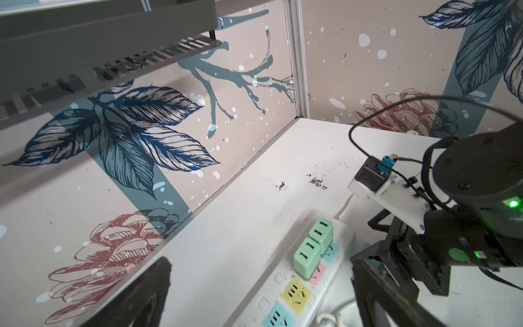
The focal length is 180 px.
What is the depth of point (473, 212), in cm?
15.2
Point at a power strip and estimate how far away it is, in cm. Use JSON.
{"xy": [276, 308], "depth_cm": 26.8}
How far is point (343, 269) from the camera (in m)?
0.311
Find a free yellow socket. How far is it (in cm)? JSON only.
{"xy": [297, 294], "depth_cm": 27.6}
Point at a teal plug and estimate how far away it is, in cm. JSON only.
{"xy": [322, 230], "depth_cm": 29.2}
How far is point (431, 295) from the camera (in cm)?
26.2
